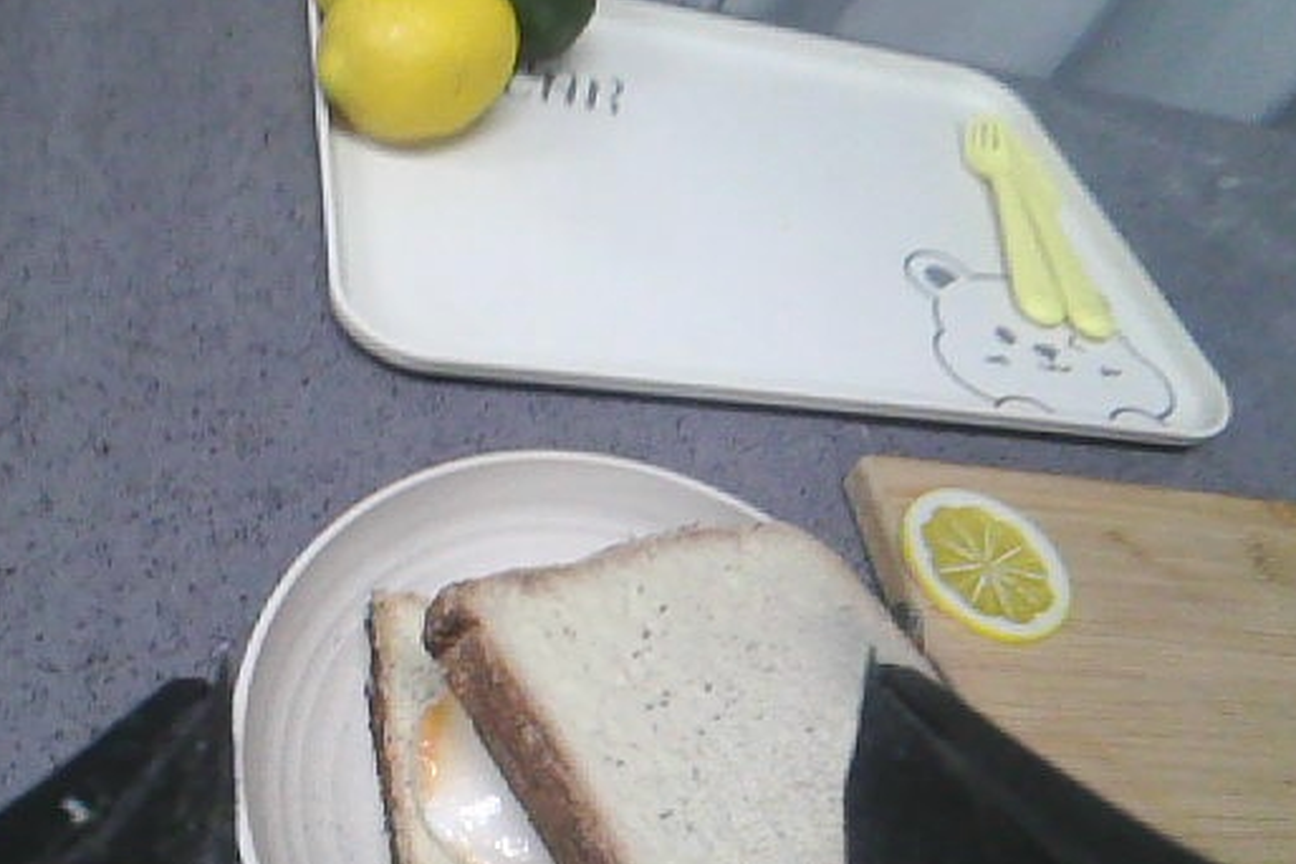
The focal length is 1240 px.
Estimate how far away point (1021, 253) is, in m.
0.560
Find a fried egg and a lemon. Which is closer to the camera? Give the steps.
Fried egg: at (476, 819), depth ≈ 28.7 cm
Lemon: at (986, 567), depth ≈ 40.5 cm
Compare the depths: 28.7 < 40.5
Closer to the camera: fried egg
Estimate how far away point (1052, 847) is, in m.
0.080
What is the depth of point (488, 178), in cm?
49.0
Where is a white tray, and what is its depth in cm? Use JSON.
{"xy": [723, 208], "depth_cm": 52.7}
